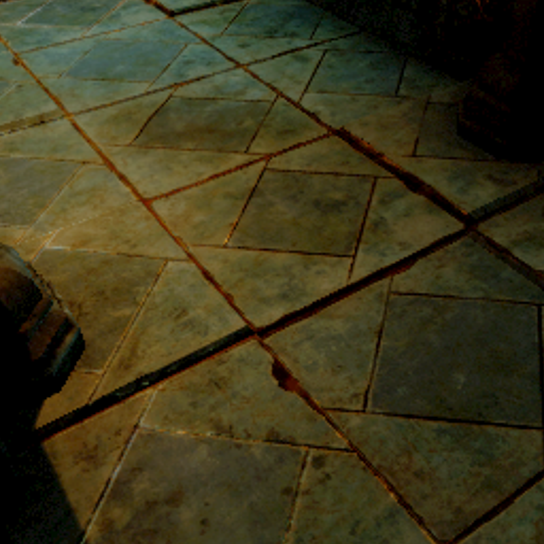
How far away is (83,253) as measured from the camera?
2.61 metres

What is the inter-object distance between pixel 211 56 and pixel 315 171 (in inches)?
53.6

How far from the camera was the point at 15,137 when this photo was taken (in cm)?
336

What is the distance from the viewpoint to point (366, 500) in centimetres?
183

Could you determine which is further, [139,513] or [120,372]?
[120,372]

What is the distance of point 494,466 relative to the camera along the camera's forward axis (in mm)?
1906

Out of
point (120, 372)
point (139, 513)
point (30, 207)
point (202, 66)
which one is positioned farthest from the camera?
point (202, 66)

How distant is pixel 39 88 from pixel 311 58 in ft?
4.89

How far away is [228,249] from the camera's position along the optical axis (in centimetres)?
264

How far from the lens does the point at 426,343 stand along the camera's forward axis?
7.43 ft

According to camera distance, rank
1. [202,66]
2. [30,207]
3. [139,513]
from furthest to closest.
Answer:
[202,66], [30,207], [139,513]

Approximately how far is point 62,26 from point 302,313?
2.99m

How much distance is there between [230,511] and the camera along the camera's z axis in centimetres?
184

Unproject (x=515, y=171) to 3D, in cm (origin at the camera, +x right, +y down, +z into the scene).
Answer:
(107, -44, 287)

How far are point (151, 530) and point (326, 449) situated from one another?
51 cm

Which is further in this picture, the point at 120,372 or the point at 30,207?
the point at 30,207

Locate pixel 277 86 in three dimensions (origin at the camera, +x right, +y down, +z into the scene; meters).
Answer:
(0.04, -1.01, 3.66)

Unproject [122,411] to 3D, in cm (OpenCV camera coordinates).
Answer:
(-44, 41, 210)

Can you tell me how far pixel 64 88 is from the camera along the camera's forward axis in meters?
3.73

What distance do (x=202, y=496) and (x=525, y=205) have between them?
1.76 metres

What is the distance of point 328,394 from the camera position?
2.13 metres

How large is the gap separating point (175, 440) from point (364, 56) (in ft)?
8.86

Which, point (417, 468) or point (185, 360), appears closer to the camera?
point (417, 468)
